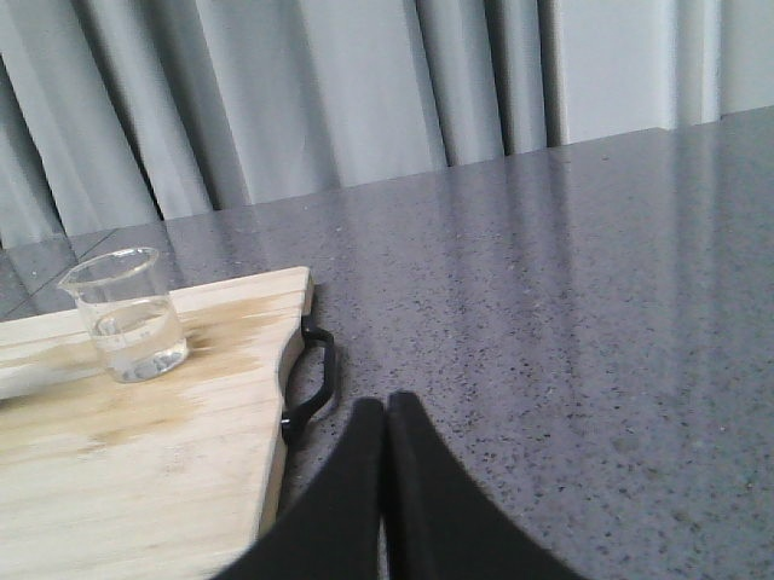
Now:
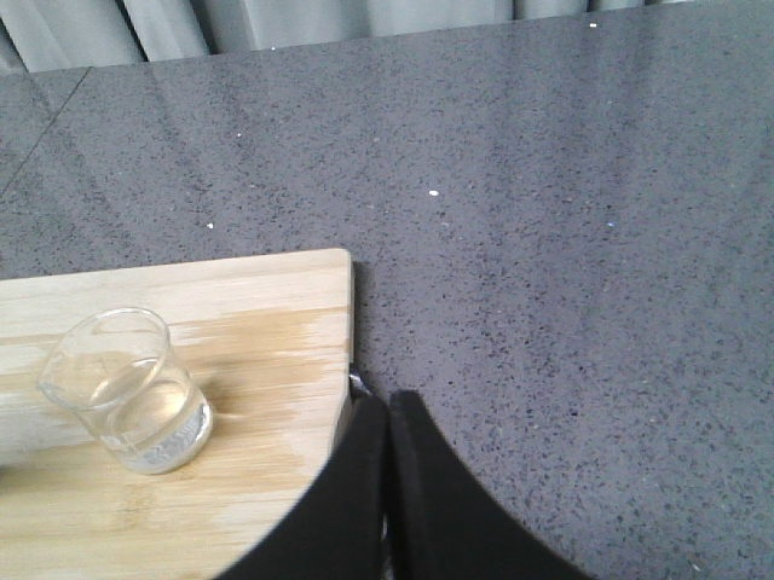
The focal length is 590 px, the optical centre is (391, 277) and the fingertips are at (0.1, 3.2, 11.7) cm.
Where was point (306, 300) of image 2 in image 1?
[271, 291]
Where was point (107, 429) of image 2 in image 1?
[106, 330]
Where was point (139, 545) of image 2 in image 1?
[116, 415]
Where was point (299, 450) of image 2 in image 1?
[256, 354]
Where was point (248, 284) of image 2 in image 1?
[227, 291]
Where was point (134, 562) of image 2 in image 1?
[112, 422]
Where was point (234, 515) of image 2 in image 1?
[197, 390]
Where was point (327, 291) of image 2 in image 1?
[288, 285]
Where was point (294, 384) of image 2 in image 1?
[256, 328]
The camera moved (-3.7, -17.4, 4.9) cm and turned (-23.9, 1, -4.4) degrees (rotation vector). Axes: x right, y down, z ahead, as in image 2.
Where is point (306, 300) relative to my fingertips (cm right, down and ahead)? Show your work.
In image 1: (271, 291)
Lens distortion: small
Corrected for the turn = (271, 291) rotated by (23.9, -1, 4.4) degrees = (259, 21)
Disparity in y = 21 - 300 = -279 px
Pixels from centre = 21 - 277 = -256 px
Depth = (focal length × move down - pixels from centre × move ahead) / disparity = (590 × (-17.4) - (-256) × 4.9) / (-279) = (-10266 - (-1254.4)) / (-279) = -9011.6 / (-279) = 32.3 cm
Right of the camera = (x - centre x) × depth / focal length = (306 - 391) × 32.3 / 590 = -4.7 cm
Down from the camera = (y - centre y) × depth / focal length = (300 - 277) × 32.3 / 590 = 1.3 cm
From the fingertips = (right, down, depth) - fingertips = (-4.7, 1.3, 32.3) - (0.1, 3.2, 11.7) = (-4.8, -1.9, 20.6) cm
Is that point where the fingertips would close? no
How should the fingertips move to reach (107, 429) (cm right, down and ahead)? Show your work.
In image 1: (106, 330)
Lens distortion: small
Corrected for the turn = (106, 330) rotated by (23.9, -1, 4.4) degrees = (82, 51)
Disparity in y = 51 - 429 = -378 px
Pixels from centre = 51 - 277 = -226 px
Depth = (focal length × move down - pixels from centre × move ahead) / disparity = (590 × (-17.4) - (-226) × 4.9) / (-378) = (-10266 - (-1107.4)) / (-378) = -9158.6 / (-378) = 24.2 cm
Right of the camera = (x - centre x) × depth / focal length = (107 - 391) × 24.2 / 590 = -11.6 cm
Down from the camera = (y - centre y) × depth / focal length = (429 - 277) × 24.2 / 590 = 6.2 cm
From the fingertips = (right, down, depth) - fingertips = (-11.6, 6.2, 24.2) - (0.1, 3.2, 11.7) = (-11.7, 3.0, 12.5) cm
Is that point where the fingertips would close? no
